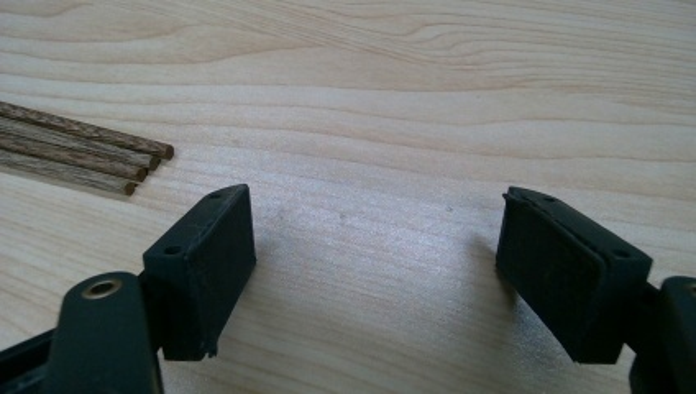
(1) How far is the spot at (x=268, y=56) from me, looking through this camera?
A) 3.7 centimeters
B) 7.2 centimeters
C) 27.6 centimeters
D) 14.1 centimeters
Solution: D
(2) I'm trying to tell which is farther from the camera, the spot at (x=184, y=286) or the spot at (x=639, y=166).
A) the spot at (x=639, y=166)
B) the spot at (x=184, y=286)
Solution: A
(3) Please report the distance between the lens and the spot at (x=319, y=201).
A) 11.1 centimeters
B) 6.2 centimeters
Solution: A
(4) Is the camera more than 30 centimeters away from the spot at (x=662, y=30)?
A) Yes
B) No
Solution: B
